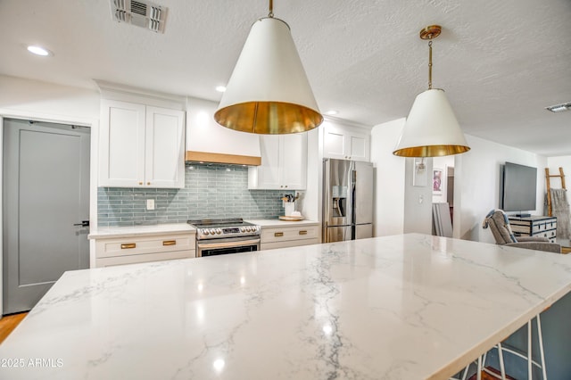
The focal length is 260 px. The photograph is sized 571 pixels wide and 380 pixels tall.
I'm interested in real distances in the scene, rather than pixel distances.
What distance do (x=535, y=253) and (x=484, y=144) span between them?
4199mm

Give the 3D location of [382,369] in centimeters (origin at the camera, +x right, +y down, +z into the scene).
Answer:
(21, 38, 54)

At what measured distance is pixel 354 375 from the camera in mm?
529

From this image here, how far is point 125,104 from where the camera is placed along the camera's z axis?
2.62 metres

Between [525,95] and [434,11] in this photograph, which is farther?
[525,95]

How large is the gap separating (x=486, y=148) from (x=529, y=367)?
5.02 meters

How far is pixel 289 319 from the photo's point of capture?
0.75 metres

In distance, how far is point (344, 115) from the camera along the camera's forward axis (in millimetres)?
3475

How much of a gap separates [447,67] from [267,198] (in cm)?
251

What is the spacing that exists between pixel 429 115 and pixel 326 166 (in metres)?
2.05

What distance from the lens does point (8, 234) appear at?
251 cm

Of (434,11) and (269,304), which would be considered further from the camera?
(434,11)

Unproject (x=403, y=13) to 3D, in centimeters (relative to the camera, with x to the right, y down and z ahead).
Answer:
(70, -104, 150)

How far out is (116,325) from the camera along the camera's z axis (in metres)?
0.70

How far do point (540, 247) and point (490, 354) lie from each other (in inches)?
80.0

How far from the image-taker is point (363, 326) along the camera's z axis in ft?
2.34

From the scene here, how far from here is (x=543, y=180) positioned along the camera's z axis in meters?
6.70

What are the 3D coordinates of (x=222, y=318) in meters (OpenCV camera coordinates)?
(-0.18, 0.38, 0.75)

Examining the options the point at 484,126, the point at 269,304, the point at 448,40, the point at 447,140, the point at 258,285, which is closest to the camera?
the point at 269,304

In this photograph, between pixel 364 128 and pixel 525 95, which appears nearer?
pixel 525 95

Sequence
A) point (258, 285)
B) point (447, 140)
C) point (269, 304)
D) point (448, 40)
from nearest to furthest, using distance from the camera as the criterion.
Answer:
point (269, 304) → point (258, 285) → point (447, 140) → point (448, 40)

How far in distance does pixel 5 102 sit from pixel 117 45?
5.02 ft

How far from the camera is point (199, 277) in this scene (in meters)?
1.09
